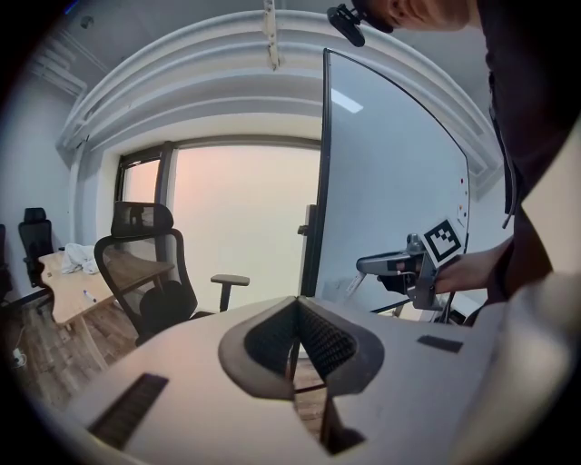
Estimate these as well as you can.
Q: quick q: the spot at (x=309, y=189) under 80 centimeters from the cam?
(a) Yes (b) No
A: b
Q: How far is the spot at (x=378, y=220) from me, looking through this camera?
(a) 58.7 centimeters (b) 34.2 centimeters (c) 100.5 centimeters (d) 172.2 centimeters
A: b
Q: How far off is the spot at (x=315, y=142) from whoever took this picture?
(a) 165.7 centimeters (b) 105.2 centimeters
A: b
Q: Which is the more distant of the spot at (x=287, y=220) and the spot at (x=168, y=228)?
(a) the spot at (x=168, y=228) (b) the spot at (x=287, y=220)
A: b
Q: Which of the spot at (x=335, y=253) or the spot at (x=418, y=225) is the shorter distance from the camera?
(a) the spot at (x=335, y=253) (b) the spot at (x=418, y=225)
A: a
